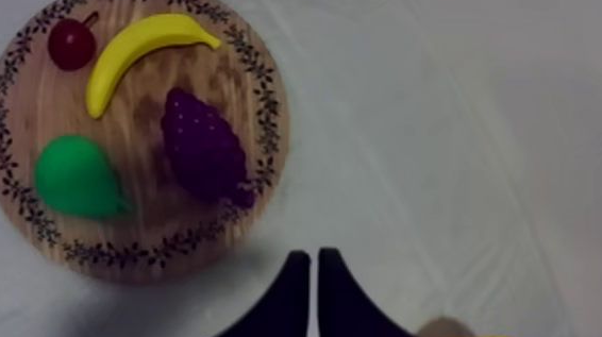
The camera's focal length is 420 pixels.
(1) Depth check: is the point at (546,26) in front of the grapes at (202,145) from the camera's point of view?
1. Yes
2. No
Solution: 2.
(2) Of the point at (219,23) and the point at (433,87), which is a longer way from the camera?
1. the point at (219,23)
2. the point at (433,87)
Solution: 2.
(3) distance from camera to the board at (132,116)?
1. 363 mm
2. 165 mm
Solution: 1.
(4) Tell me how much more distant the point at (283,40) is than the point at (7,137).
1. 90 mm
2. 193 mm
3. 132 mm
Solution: 3.
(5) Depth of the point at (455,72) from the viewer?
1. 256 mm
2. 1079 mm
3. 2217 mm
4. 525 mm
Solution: 4.
